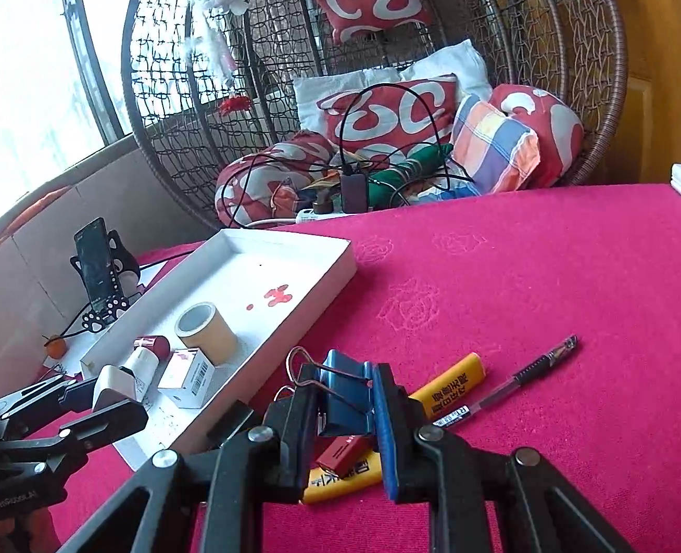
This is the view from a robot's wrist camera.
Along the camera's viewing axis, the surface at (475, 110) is 52.5 centimeters out.
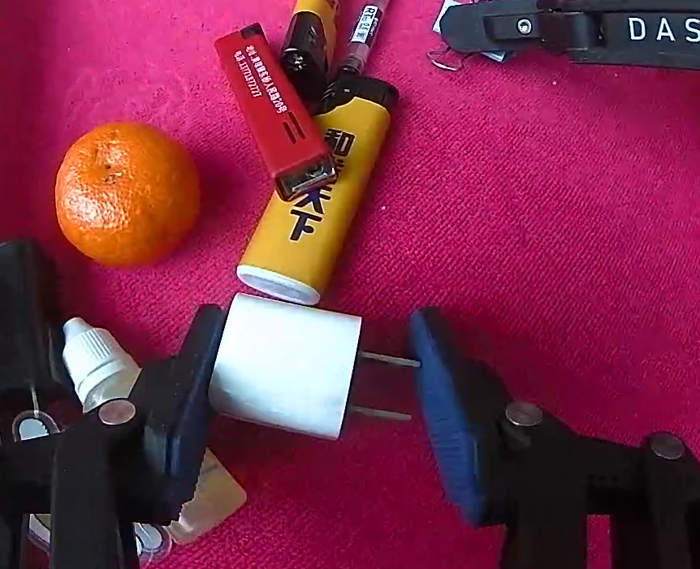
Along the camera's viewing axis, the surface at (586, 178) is 15.9 centimeters out.
